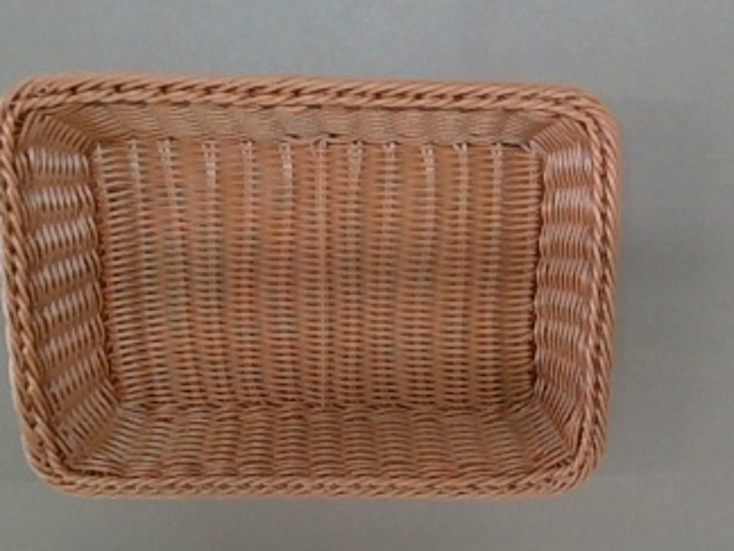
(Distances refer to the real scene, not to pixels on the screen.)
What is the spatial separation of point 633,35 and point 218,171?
0.27 m

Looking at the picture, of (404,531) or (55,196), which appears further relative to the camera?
(404,531)

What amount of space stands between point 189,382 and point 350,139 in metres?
0.19

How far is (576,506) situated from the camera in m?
0.59

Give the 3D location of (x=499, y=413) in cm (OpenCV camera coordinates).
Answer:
(8.7, 9.0, 57.0)

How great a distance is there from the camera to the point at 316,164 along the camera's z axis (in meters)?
0.54

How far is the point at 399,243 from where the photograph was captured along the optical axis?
1.808 feet

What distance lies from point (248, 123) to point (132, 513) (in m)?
0.28

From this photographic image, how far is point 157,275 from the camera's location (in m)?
0.56

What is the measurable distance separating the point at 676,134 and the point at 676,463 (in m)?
0.22

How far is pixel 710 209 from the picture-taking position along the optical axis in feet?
1.78

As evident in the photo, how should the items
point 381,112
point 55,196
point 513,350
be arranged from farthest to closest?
point 513,350 → point 55,196 → point 381,112

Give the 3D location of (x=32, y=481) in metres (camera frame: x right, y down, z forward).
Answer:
(-0.219, 0.136, 0.598)

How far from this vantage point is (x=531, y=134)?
1.693 ft

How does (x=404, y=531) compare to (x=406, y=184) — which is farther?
(x=404, y=531)

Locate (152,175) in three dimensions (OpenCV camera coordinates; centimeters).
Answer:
(-12.9, -6.1, 54.6)

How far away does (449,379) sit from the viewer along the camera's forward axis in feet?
1.87

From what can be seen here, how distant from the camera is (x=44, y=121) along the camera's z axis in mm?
499

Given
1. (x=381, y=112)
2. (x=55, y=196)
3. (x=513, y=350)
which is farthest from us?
(x=513, y=350)

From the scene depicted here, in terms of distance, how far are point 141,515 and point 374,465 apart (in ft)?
0.57

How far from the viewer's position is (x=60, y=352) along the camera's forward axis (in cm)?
53.6

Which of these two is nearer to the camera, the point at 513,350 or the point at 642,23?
the point at 642,23

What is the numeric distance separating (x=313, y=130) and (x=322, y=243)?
0.238 ft
